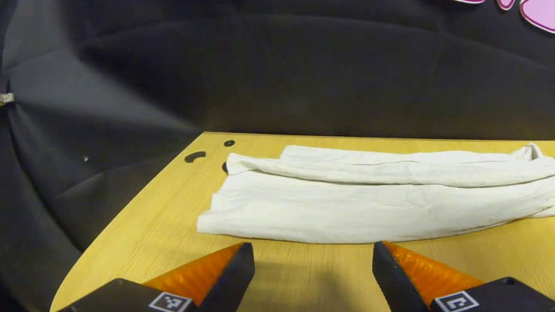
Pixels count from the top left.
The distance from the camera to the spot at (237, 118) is 48.5cm.
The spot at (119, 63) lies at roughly 39.6cm from the camera.
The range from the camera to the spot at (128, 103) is 46.5cm.
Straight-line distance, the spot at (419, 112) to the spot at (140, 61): 54.8cm.
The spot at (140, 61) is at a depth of 39.1cm.
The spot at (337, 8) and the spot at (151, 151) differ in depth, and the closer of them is the spot at (337, 8).
